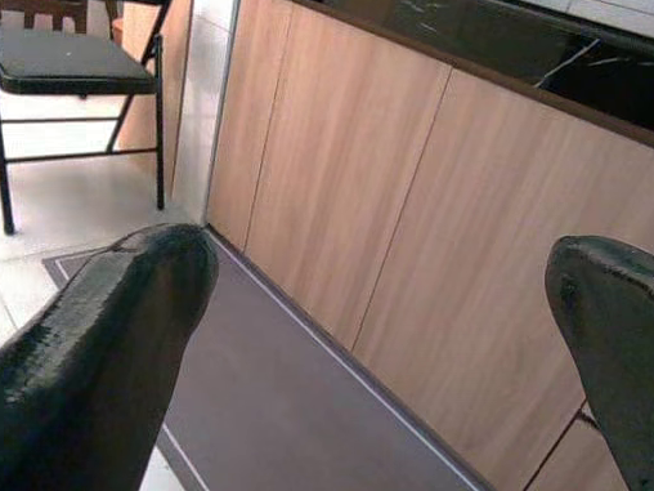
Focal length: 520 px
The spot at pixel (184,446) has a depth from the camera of 98.5 centimetres.
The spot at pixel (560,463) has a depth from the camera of 91.5 centimetres.
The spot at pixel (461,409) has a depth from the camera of 105.6 centimetres.
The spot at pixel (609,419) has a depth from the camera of 8.6 centimetres.
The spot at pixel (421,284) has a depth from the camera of 105.7 centimetres.
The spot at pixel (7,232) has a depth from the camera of 140.6 centimetres.
